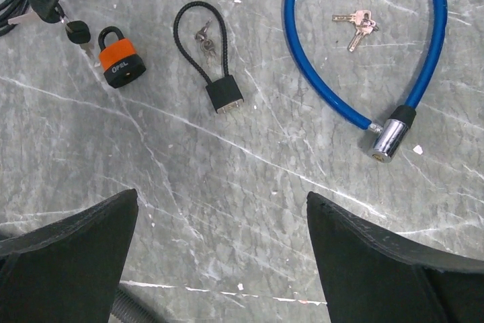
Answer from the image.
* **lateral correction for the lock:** Left.
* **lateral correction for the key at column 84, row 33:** Left.
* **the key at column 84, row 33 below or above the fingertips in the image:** Above.
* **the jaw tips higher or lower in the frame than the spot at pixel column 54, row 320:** Higher.
